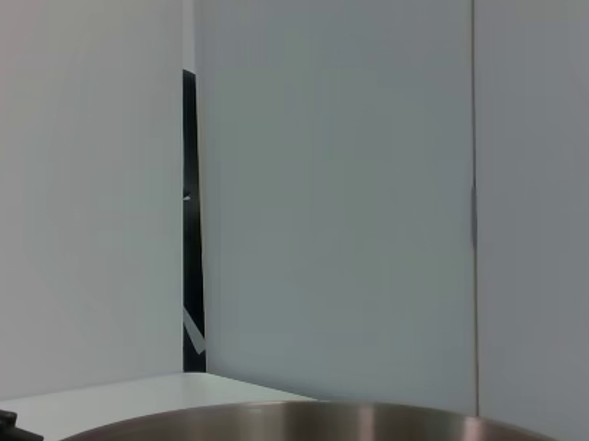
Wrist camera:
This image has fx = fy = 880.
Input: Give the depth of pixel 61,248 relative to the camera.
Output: Depth: 916 mm.
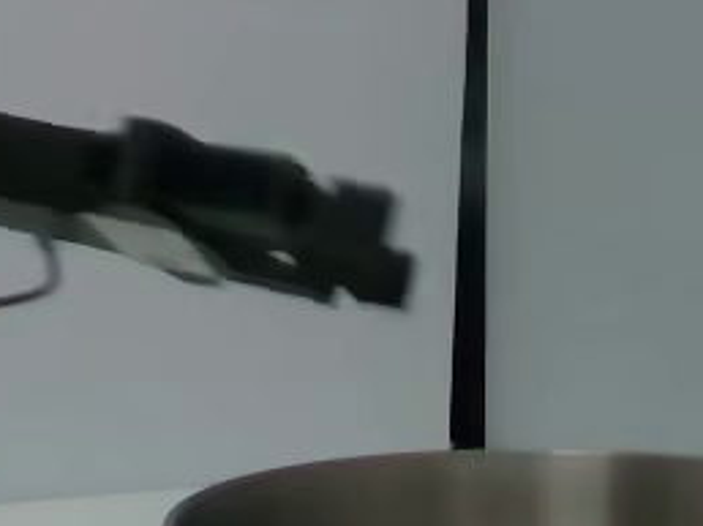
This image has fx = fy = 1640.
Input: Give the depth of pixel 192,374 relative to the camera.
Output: Depth: 923 mm.
